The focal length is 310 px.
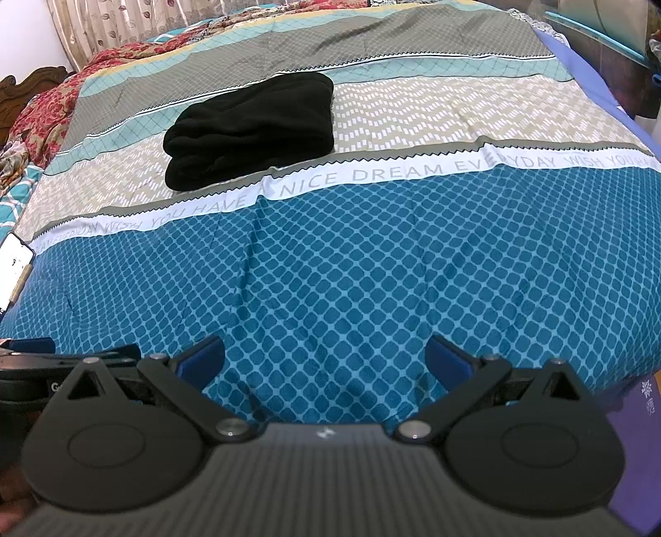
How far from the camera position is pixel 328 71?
468 mm

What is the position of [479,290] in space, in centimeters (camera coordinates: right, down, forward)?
(10.5, 1.3, 19.4)

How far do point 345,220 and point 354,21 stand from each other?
0.559 meters

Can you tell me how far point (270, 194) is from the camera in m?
0.290

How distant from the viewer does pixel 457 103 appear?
1.161ft

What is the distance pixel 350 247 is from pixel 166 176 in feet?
0.828

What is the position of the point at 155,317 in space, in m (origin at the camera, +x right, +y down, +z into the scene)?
(-0.142, 0.037, 0.223)

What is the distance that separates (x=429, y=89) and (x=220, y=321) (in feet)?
1.399

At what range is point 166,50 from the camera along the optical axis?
71.6 centimetres

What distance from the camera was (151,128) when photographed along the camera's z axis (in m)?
0.468

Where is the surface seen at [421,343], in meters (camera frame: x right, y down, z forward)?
(0.058, 0.045, 0.182)

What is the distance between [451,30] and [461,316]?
0.623 metres

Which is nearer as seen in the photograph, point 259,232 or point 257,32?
point 259,232

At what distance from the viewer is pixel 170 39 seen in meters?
0.778

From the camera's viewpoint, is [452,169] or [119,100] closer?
[452,169]

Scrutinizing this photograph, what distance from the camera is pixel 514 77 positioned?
1.331 ft

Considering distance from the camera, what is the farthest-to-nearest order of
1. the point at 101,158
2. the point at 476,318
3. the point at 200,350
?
the point at 101,158 > the point at 476,318 > the point at 200,350

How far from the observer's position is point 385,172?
28.4 centimetres

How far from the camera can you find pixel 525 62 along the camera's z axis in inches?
16.33

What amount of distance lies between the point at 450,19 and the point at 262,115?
0.536 meters

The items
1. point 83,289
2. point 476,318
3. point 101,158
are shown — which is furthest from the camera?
point 101,158

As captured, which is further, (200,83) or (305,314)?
(200,83)

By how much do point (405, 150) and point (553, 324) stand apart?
227 mm
